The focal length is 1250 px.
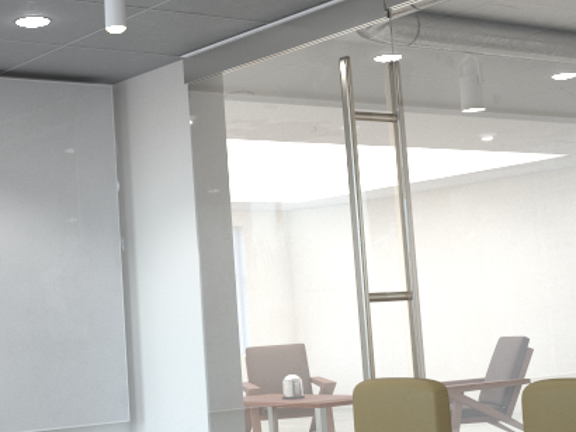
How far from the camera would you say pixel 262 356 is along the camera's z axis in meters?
7.99

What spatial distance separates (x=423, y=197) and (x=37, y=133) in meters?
3.13

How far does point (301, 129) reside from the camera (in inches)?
303

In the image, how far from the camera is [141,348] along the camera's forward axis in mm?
9119

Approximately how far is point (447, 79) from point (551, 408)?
3.05m

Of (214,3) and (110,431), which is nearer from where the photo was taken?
(214,3)

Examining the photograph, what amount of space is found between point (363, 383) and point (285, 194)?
3196mm

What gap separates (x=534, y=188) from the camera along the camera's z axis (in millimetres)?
6332

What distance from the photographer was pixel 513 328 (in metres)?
6.44

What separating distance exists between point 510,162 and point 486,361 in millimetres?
1035

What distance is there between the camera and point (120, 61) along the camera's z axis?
8626 mm

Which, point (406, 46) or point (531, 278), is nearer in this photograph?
point (531, 278)

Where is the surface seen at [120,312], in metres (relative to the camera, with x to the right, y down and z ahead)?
(-1.22, 0.70, 9.01)

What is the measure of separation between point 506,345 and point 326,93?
1.94 m

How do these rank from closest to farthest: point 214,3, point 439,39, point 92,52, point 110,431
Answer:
point 439,39
point 214,3
point 92,52
point 110,431

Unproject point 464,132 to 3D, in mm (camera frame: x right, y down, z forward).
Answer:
(924, -443, 6680)

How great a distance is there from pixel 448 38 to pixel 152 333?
134 inches

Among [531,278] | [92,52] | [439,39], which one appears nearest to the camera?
[531,278]

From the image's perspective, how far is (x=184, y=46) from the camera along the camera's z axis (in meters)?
8.35

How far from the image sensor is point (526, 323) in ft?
20.9

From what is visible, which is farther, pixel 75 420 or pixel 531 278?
pixel 75 420

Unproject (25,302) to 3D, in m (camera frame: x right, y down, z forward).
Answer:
(-1.81, 0.60, 8.52)

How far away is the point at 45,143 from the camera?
875 centimetres
